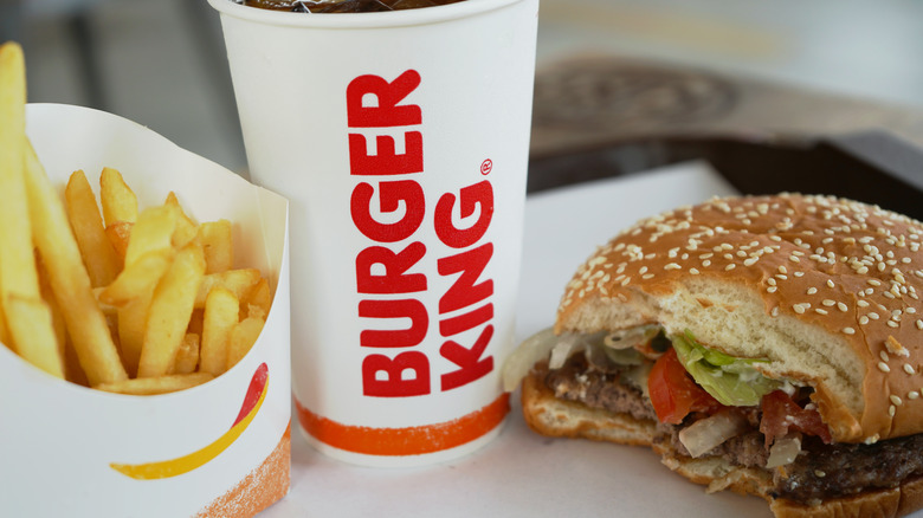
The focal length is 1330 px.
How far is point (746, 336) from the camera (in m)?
0.365
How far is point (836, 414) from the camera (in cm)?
35.0
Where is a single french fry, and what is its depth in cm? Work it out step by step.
Pixel: (69, 278)
Endpoints: (24, 141), (107, 380)
Size in the image = sqrt((107 - 24)^2 + (380 - 141)^2) = 253 px
Real size: about 6.1 cm
Depth = focal length * real size / size in the image = 1330 * 6.1 / 253 = 32.1 cm
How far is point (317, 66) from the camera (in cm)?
33.8
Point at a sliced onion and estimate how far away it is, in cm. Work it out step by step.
Pixel: (711, 432)
Endpoints: (683, 445), (746, 419)
Size in the image = sqrt((746 - 683)^2 + (445 - 419)^2) = 68 px
Real size: about 1.9 cm
Depth = focal length * real size / size in the image = 1330 * 1.9 / 68 = 37.2 cm
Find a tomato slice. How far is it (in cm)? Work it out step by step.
Pixel: (676, 390)
Endpoints: (653, 364), (708, 412)
Size in the image = sqrt((708 - 653)^2 + (412 - 364)^2) = 73 px
Real size: about 2.1 cm
Depth = focal length * real size / size in the image = 1330 * 2.1 / 73 = 38.3 cm
